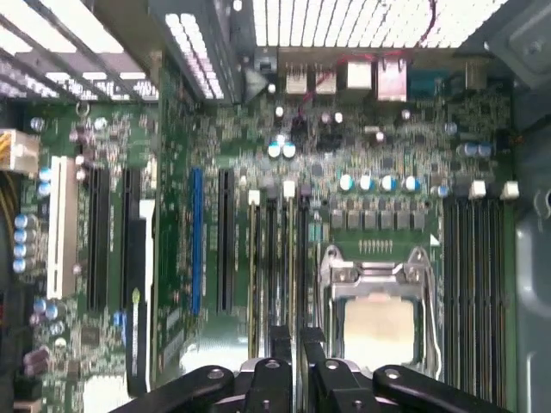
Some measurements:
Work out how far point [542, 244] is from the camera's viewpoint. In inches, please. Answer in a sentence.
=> The photo places point [542, 244] at a depth of 8.0 in.
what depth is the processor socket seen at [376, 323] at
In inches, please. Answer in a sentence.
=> Measured from the camera, the processor socket seen at [376, 323] is 8.2 in away.
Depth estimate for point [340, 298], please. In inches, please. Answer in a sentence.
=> The camera depth at point [340, 298] is 8.4 in.
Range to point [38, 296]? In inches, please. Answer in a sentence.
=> From where the picture was taken, point [38, 296] is about 8.4 in away.
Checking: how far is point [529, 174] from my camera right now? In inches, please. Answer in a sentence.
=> Along the camera's viewing axis, point [529, 174] is 8.2 in out.
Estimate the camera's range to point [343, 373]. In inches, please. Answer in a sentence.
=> The estimated depth of point [343, 373] from the camera is 4.2 in.
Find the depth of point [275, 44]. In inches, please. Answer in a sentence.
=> The distance from the camera to point [275, 44] is 7.3 in.
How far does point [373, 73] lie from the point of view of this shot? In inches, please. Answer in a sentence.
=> The camera sees point [373, 73] at a depth of 7.8 in.
